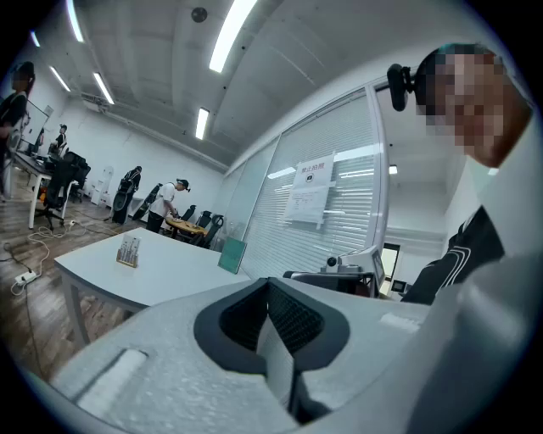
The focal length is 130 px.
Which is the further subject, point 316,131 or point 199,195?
point 199,195

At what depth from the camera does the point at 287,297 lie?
76 millimetres

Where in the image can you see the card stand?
(129, 252)

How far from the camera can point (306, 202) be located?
2.778 feet

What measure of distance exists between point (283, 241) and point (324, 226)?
322 millimetres

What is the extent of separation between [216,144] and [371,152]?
14.737 feet

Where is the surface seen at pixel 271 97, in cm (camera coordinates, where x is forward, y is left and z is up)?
(211.5, -3.4, 251.5)

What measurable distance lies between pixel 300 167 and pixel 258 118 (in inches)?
108.64

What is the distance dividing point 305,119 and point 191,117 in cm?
405.5

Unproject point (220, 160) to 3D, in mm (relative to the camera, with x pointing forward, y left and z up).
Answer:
(4235, 1775, 2007)

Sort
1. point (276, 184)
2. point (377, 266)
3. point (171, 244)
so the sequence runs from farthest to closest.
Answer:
point (276, 184), point (171, 244), point (377, 266)

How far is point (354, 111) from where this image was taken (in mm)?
724

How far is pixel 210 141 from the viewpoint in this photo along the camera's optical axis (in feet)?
12.163

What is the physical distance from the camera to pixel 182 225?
2159 millimetres

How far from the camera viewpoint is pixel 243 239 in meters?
1.383

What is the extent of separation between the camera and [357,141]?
65.3 centimetres

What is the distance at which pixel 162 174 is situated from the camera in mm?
3504

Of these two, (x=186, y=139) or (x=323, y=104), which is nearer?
(x=323, y=104)
